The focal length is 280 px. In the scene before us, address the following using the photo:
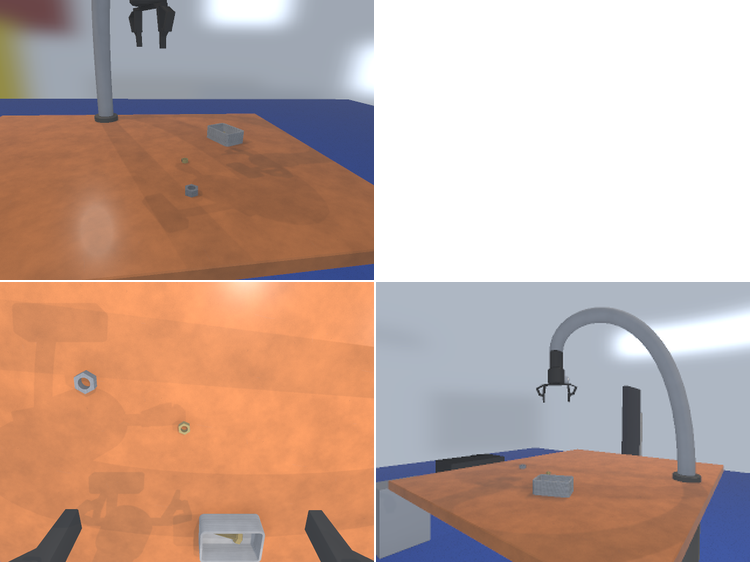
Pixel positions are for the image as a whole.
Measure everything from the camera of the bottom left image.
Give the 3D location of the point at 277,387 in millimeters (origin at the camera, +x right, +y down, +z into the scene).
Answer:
(126, -48, 386)

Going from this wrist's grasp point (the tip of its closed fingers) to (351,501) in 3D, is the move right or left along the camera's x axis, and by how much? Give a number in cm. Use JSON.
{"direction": "right", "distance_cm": 27.9}

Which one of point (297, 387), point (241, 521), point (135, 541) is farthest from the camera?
point (135, 541)

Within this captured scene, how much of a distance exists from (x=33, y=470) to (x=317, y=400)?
445 mm

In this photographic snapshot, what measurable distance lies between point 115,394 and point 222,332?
6.59 inches

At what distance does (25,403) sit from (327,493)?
49.1cm

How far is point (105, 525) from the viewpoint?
0.493m

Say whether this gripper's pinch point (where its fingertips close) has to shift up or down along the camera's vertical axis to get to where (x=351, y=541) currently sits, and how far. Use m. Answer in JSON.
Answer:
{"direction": "down", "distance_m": 0.177}

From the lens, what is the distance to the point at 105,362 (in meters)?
0.369

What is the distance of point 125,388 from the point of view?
15.16 inches

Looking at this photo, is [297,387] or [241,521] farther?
[241,521]

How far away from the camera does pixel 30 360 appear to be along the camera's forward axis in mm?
367

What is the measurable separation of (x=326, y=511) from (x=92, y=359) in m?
0.452

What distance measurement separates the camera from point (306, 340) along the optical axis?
0.359 metres

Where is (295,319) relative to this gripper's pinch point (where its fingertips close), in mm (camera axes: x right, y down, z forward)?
(132, -171, 226)

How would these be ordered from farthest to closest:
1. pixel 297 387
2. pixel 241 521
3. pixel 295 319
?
pixel 241 521
pixel 297 387
pixel 295 319

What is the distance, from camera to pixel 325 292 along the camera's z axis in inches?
13.19

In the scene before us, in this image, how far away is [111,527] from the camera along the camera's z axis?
1.624 ft

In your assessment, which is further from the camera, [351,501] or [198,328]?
[351,501]

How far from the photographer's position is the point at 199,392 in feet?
1.272

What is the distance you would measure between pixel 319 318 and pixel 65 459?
410 millimetres

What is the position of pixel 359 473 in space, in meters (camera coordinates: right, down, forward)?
(0.278, 0.082, 0.448)

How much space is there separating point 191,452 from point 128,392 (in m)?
0.133

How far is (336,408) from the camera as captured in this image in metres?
0.399

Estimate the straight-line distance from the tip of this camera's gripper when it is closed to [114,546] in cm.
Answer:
45.6

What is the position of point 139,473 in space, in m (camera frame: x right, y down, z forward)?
(-0.075, 0.082, 0.445)

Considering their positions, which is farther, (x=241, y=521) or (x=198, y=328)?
(x=241, y=521)
